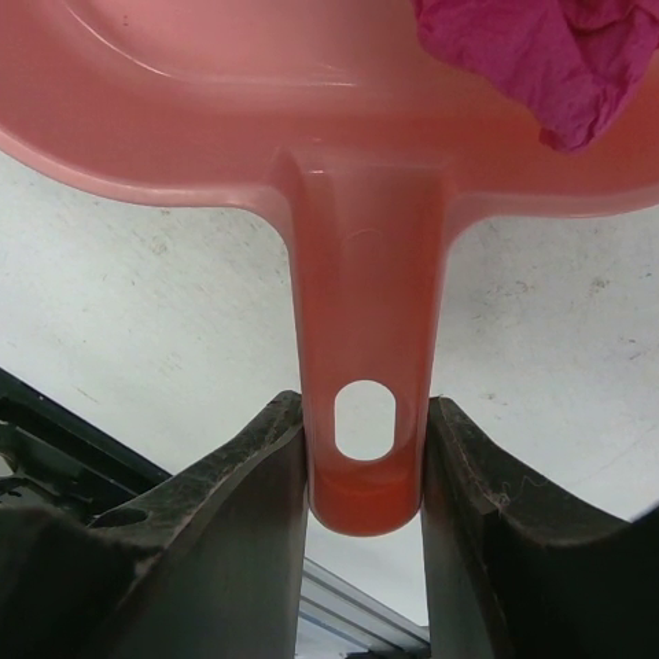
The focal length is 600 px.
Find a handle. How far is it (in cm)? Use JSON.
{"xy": [365, 240], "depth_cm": 10.4}
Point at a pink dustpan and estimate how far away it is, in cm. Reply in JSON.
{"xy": [265, 106], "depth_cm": 11.3}
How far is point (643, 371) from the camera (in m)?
0.194
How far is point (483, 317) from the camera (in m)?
0.177
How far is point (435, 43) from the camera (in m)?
0.097
